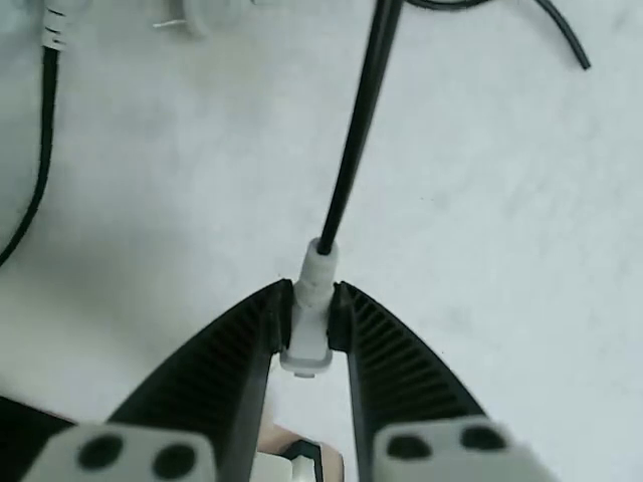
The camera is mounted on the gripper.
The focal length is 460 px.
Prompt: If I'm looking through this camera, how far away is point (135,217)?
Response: approximately 215 millimetres

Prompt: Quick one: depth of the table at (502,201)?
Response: approximately 205 millimetres

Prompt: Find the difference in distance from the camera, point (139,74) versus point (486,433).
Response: approximately 111 millimetres

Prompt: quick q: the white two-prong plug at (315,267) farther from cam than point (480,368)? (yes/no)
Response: no

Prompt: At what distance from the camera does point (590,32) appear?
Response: approximately 176 millimetres

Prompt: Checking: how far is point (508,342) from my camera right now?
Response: approximately 236 millimetres

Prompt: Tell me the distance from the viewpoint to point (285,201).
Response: approximately 209 millimetres

